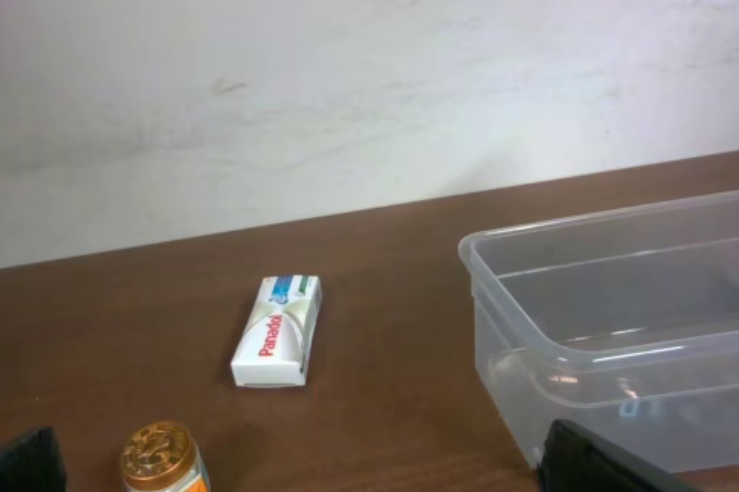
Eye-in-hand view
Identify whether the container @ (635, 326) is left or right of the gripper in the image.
right

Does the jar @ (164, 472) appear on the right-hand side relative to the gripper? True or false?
false

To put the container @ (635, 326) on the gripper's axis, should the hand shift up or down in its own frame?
down

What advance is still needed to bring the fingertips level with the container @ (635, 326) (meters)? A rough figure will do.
approx. 0.23 meters

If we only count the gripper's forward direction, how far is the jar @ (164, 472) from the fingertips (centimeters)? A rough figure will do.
approx. 11 centimeters

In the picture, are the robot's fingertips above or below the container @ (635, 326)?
below

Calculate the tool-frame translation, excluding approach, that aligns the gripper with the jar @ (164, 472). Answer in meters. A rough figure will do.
left by 0.07 meters, then down by 0.13 meters

